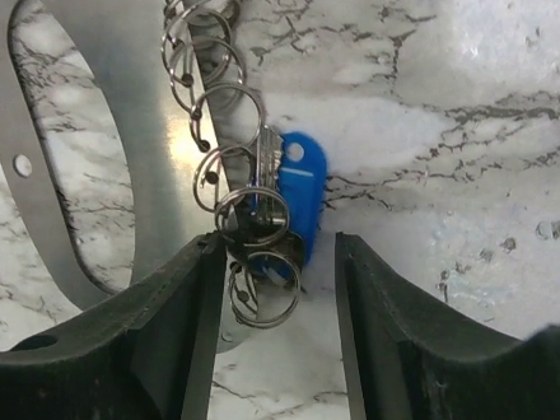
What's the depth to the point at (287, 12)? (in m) 0.145m.
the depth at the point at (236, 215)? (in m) 0.159m.
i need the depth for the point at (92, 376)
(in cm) 5.9cm.
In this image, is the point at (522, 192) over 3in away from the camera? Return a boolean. True
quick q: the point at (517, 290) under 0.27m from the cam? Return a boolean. True
